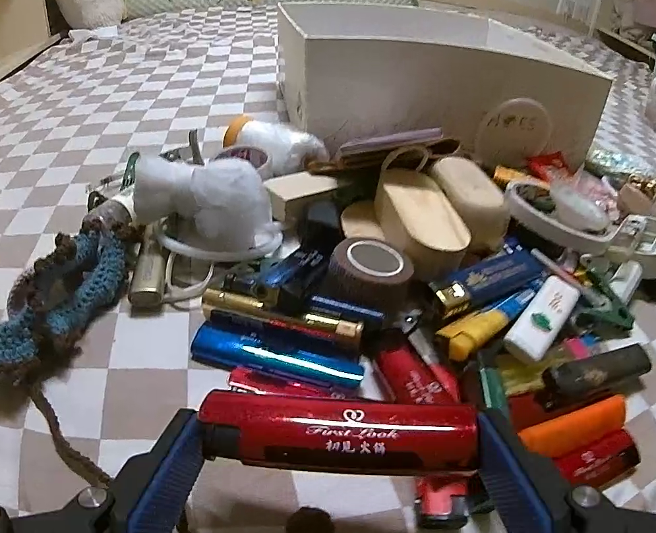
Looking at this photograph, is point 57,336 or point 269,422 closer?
point 269,422

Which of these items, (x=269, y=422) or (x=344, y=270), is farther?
(x=344, y=270)

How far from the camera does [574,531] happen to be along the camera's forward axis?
5.8 centimetres

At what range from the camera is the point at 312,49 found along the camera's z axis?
260 mm

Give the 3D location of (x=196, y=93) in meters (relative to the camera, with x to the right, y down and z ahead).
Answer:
(-0.173, -0.233, 0.484)

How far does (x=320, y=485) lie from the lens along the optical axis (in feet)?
0.463

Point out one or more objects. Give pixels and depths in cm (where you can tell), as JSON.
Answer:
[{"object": "white open box", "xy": [437, 74], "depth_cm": 28.6}, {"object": "white plush", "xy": [207, 199], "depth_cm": 20.5}, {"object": "long red lighter", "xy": [339, 434], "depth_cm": 10.1}, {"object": "brown cord", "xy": [65, 450]}, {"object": "tape roll", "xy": [373, 265], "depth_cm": 20.2}]

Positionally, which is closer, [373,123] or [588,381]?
[588,381]

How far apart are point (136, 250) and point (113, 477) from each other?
132mm

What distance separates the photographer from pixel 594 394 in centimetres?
16.5

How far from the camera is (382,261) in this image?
20.7cm

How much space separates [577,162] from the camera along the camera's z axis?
1.205 ft

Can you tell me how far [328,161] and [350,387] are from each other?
0.165m

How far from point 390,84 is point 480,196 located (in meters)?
0.117

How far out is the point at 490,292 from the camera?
20.2 centimetres

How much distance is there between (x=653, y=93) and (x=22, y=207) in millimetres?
1046

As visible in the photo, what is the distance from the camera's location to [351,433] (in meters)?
0.102

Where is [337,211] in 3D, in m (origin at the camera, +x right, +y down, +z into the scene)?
(0.006, -0.034, 0.252)
